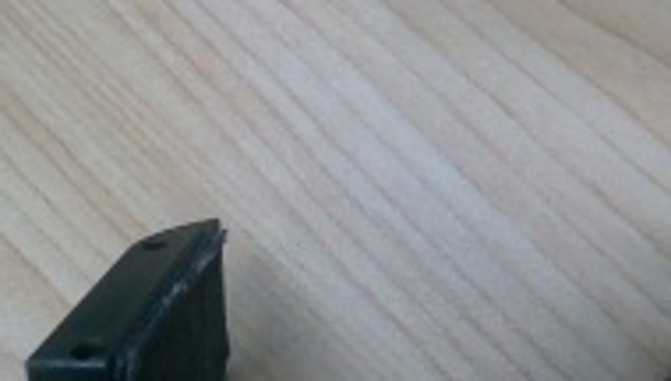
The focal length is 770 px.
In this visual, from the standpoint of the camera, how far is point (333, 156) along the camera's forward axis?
0.126m

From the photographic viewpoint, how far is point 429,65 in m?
0.135

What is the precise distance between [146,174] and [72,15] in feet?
0.132

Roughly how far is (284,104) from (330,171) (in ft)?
0.053

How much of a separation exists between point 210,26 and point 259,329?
0.200 feet

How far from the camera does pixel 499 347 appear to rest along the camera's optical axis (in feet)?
0.348

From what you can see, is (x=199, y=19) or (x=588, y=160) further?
(x=199, y=19)

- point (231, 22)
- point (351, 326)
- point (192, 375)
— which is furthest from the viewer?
point (231, 22)

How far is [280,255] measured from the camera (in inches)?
4.58

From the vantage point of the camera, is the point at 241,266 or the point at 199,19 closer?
the point at 241,266

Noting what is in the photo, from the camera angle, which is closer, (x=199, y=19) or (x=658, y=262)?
(x=658, y=262)

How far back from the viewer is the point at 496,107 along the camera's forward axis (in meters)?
0.129

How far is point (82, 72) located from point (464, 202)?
71 mm

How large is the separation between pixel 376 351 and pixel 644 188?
5.0 centimetres

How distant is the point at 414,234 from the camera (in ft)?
0.383

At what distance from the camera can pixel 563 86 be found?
13.1cm

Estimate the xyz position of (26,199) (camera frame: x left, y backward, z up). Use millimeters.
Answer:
(49, -125, -2)

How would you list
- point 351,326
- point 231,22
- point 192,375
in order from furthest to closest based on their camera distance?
1. point 231,22
2. point 351,326
3. point 192,375

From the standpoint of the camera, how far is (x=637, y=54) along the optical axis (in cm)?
13.4

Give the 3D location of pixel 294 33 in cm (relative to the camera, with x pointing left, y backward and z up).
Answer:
(0.7, -14.1, 2.8)

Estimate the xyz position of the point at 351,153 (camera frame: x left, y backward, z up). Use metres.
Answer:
(-0.003, -0.126, 0.006)

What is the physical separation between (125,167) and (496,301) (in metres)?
0.063

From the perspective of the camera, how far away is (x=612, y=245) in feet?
0.373
